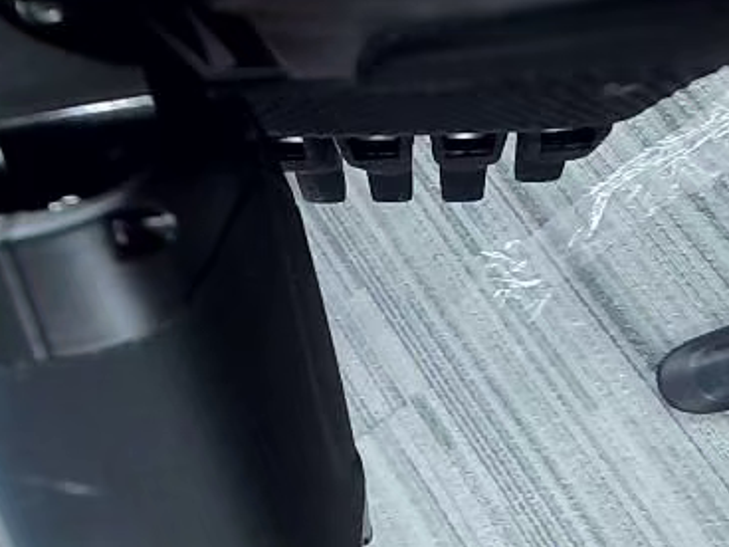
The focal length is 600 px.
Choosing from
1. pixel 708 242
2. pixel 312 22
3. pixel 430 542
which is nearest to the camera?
pixel 312 22

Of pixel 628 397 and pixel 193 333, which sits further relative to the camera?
pixel 628 397

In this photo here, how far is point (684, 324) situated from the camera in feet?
1.770

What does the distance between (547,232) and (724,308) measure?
0.571ft

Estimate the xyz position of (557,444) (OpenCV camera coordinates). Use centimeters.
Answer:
(19.1, 17.0, 57.5)

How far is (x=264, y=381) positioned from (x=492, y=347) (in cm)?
57.2

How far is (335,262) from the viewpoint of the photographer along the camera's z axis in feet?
2.271

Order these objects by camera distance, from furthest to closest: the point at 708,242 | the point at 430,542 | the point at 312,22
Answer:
the point at 430,542 > the point at 708,242 > the point at 312,22

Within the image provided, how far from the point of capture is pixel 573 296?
58.2 cm

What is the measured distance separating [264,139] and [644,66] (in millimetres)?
41

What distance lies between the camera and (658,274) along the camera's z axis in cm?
55.2

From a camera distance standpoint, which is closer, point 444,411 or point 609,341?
point 609,341

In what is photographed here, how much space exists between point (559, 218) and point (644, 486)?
0.881 ft

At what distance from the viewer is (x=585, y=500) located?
55.9 centimetres

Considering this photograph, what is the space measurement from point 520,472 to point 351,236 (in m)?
0.314

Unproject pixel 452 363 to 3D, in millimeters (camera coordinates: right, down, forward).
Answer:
(94, 96, 626)

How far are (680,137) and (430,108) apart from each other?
22.59 inches

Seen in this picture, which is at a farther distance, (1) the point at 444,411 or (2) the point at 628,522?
(1) the point at 444,411

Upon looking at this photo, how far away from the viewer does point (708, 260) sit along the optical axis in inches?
21.08

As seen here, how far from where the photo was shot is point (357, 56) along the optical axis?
0.055m

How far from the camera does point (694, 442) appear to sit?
0.527 metres

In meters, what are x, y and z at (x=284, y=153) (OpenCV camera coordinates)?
(-0.012, -0.018, 0.090)

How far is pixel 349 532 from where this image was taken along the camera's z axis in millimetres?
78
